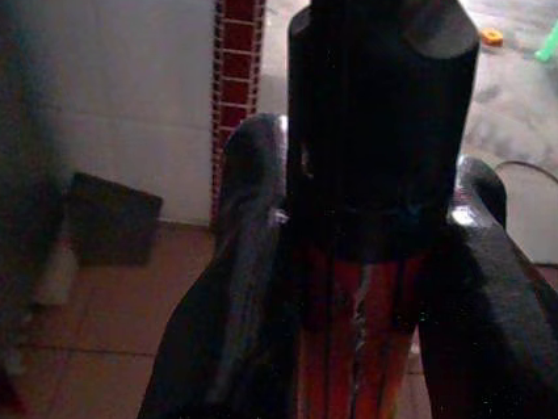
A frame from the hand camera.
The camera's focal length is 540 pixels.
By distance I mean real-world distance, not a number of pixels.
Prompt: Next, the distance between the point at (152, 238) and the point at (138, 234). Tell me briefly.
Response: They're about 0.029 meters apart.

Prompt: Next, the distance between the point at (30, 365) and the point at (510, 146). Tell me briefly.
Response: They're about 1.216 meters apart.

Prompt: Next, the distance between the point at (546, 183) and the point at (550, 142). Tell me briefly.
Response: They're about 0.192 meters apart.

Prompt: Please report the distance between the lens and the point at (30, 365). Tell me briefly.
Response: 0.881 meters from the camera.

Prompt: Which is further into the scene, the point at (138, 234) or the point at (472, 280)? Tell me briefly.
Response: The point at (138, 234), it's more distant.

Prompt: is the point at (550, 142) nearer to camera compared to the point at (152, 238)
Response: no

